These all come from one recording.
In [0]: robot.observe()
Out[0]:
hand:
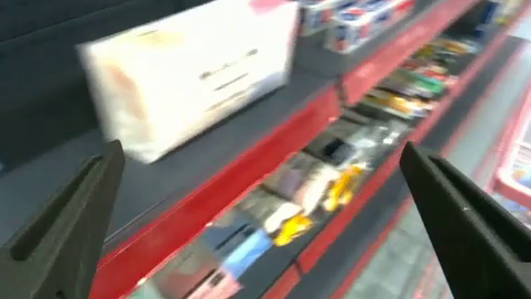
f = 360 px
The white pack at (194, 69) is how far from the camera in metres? 0.310
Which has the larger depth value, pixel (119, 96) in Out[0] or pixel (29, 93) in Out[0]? pixel (29, 93) in Out[0]
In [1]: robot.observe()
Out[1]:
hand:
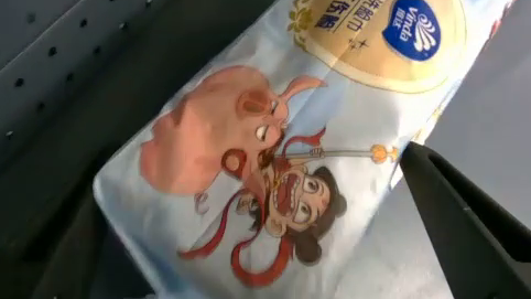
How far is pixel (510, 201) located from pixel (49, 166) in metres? 0.263
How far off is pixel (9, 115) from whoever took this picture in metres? 0.188
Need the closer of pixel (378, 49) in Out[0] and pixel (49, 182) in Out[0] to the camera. pixel (49, 182) in Out[0]
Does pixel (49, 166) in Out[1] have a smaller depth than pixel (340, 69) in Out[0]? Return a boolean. True
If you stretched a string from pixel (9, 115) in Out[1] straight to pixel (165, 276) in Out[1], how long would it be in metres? 0.157
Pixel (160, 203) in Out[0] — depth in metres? 0.309
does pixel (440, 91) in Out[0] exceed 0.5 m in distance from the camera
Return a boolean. True
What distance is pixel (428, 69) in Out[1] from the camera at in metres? 0.118
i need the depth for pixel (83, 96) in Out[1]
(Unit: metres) 0.222
